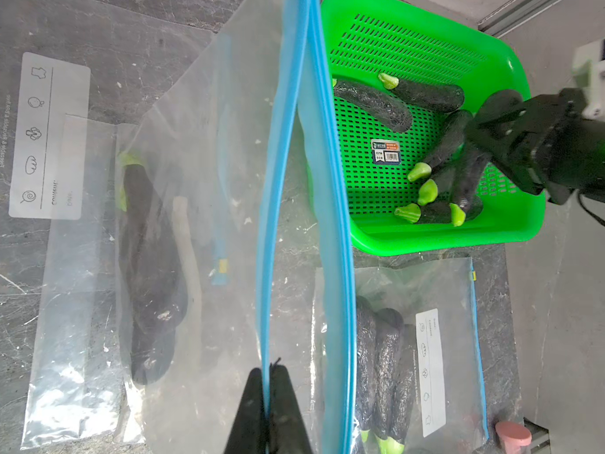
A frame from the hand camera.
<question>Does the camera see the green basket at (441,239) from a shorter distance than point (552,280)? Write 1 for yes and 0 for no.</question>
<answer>1</answer>
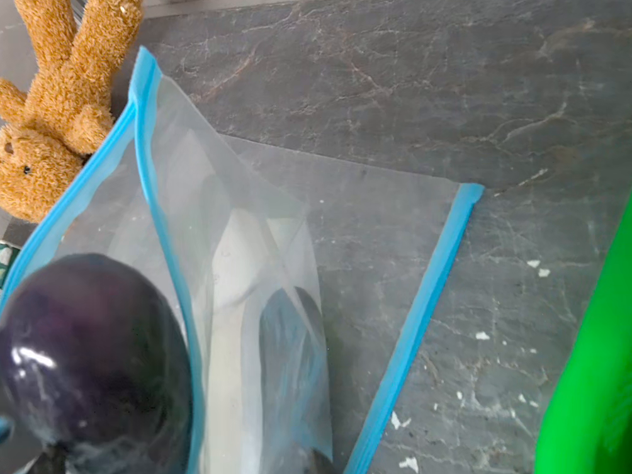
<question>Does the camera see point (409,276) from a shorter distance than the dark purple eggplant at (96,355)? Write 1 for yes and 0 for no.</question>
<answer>0</answer>
